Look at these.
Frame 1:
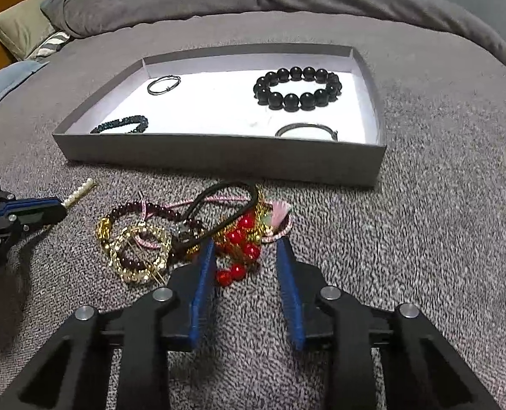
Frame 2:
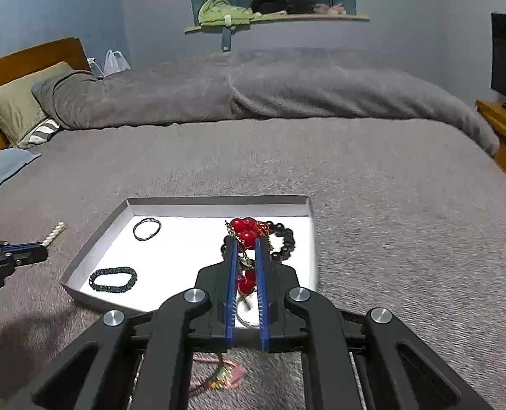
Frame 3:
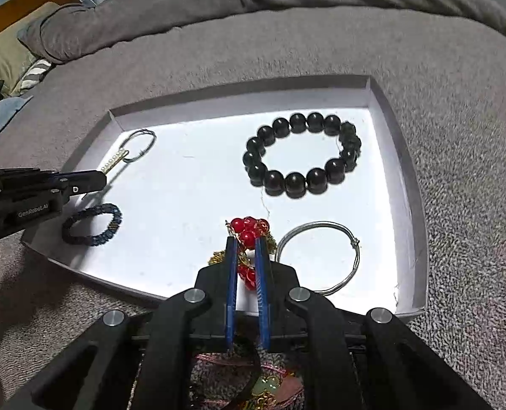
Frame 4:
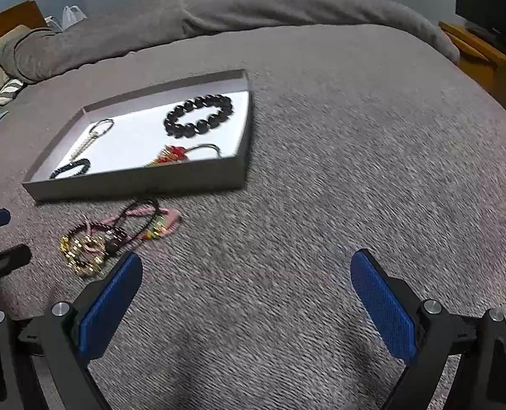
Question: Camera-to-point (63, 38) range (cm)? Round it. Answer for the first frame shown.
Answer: The camera is separated from point (63, 38) by 77 cm.

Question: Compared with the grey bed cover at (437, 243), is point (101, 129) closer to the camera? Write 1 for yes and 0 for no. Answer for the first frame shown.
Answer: 0

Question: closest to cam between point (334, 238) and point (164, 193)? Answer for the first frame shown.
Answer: Between point (164, 193) and point (334, 238), the nearer to the camera turns out to be point (334, 238).

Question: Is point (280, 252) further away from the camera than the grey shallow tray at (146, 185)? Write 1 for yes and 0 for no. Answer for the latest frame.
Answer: 0

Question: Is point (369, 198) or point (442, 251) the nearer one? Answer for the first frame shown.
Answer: Looking at point (369, 198) and point (442, 251), what sits nearer the lens is point (442, 251).

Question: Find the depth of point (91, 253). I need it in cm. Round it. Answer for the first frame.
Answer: The z-distance from the camera to point (91, 253) is 15 cm.

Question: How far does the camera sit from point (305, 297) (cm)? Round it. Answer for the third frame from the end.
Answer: The estimated depth of point (305, 297) from the camera is 8 cm.

